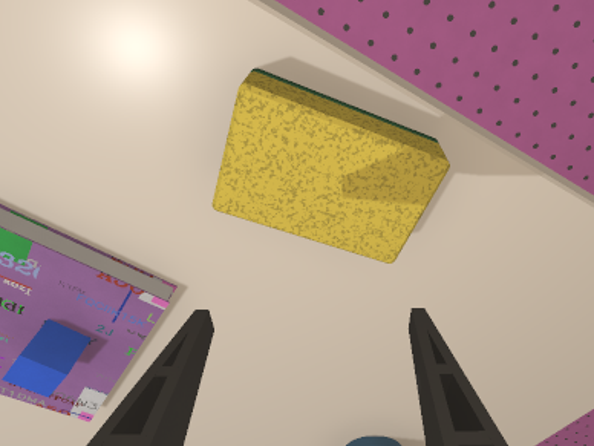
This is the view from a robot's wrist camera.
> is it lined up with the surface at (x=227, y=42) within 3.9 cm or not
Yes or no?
No
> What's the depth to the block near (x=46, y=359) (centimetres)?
25.0
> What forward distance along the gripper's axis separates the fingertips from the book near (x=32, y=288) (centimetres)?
9.3
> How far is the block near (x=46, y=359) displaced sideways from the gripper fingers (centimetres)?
left: 17.4
